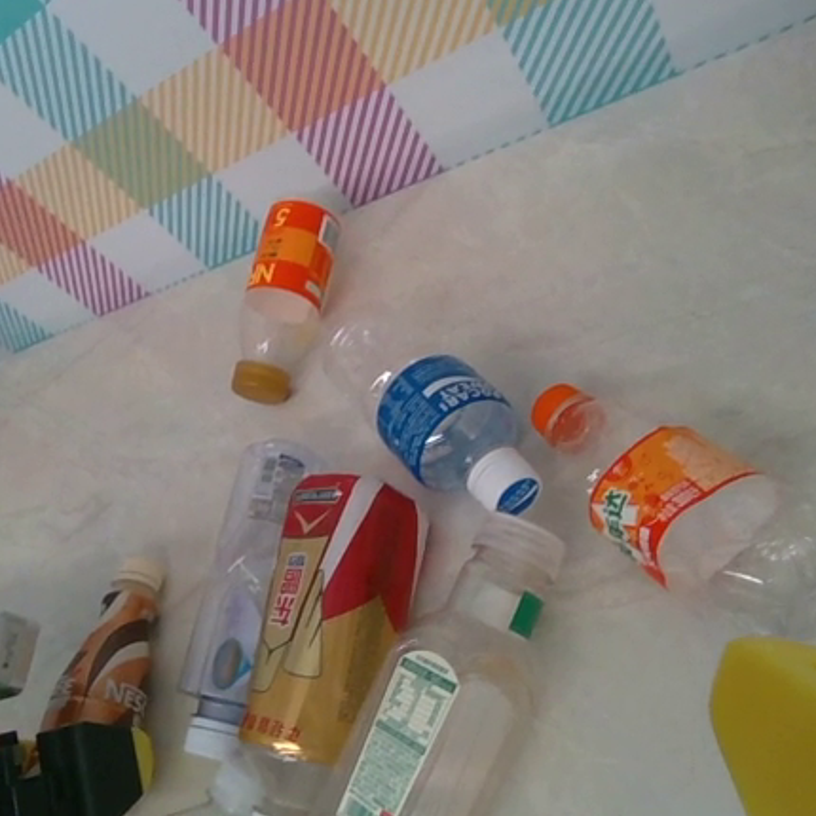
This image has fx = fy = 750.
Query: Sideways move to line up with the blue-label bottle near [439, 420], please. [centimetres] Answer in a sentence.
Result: In the left-right direction, the blue-label bottle near [439, 420] is displaced from the claw by 5.4 cm to the right.
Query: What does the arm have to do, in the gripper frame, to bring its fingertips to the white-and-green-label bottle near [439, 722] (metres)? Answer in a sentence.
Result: Using the gripper's own axes, the move from the fingertips to the white-and-green-label bottle near [439, 722] is 0.044 m to the right, 0.177 m down and 0.145 m forward.
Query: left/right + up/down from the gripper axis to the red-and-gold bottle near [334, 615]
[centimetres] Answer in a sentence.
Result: Aligning the claw with the red-and-gold bottle near [334, 615] in the gripper's own frame takes 0.2 cm to the right and 17.6 cm down.
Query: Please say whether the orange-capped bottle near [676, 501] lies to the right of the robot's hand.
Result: Yes.
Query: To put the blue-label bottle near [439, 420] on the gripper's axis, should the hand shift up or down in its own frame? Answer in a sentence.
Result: In the gripper's frame, the vertical direction toward the blue-label bottle near [439, 420] is down.
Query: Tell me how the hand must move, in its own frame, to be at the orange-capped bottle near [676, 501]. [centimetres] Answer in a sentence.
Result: Measured from the fingertips in the gripper frame, the orange-capped bottle near [676, 501] lies 13.6 cm to the right, 9.2 cm down and 17.7 cm forward.
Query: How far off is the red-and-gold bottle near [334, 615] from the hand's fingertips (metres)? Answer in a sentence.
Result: The red-and-gold bottle near [334, 615] sits 0.270 m from the gripper's fingertips.
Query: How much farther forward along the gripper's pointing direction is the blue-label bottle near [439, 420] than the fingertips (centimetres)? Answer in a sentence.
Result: Along the gripper's pointing direction, the blue-label bottle near [439, 420] lies ahead of the fingertips by 26.4 cm.
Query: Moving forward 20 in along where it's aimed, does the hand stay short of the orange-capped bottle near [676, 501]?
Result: No.
